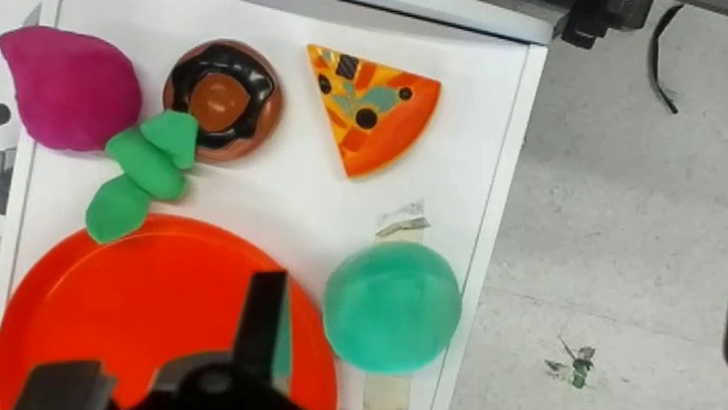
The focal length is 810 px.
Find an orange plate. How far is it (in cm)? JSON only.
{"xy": [165, 287], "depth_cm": 43.4}
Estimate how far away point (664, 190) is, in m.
1.22
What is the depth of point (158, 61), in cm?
41.9
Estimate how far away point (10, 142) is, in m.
0.84
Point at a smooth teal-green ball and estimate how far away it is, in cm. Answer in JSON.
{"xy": [392, 305], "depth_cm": 36.9}
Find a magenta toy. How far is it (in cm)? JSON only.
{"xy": [71, 88], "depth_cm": 38.1}
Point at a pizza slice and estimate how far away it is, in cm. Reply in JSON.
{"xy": [377, 107], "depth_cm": 39.7}
